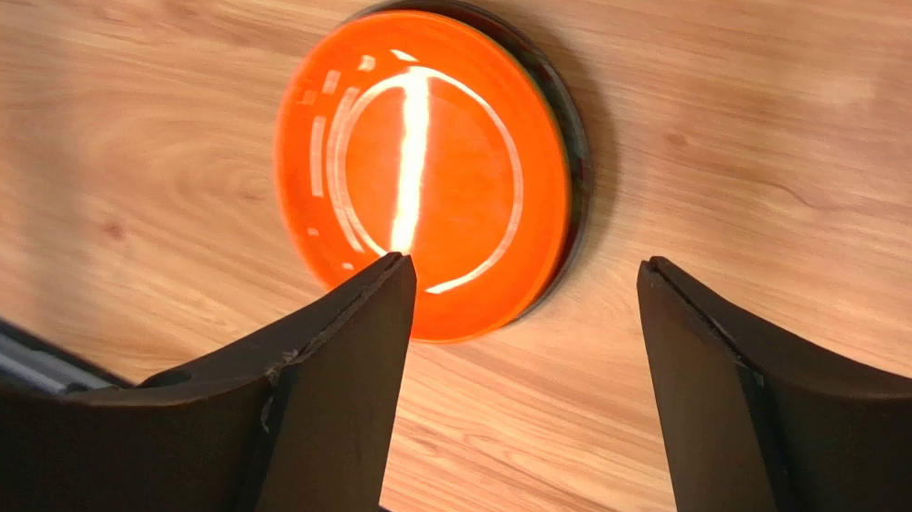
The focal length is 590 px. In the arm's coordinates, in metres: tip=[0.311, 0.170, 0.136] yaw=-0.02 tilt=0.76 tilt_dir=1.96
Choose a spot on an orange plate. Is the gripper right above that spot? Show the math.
Orange plate: pixel (423, 170)
Spot straight below the gripper: (622, 187)
Error right in the image ~ -0.089 m
Error up in the image ~ 0.006 m
Image right, in the arm's axes = (cos(yaw), sin(yaw)) = (cos(-0.02), sin(-0.02)) = (1.000, -0.020)
Image up, in the arm's axes = (-sin(yaw), cos(yaw)) = (0.020, 1.000)
Move = error right * image right + error up * image up = -0.089 * (1.000, -0.020) + 0.006 * (0.020, 1.000) = (-0.089, 0.008) m
Goal = tip + move = (0.311, 0.170) + (-0.089, 0.008) = (0.222, 0.178) m
Distance to move = sqrt((-0.089)**2 + 0.008**2) = 0.089 m
Lined up (within 0.02 m)? 0.089 >= 0.02, so no
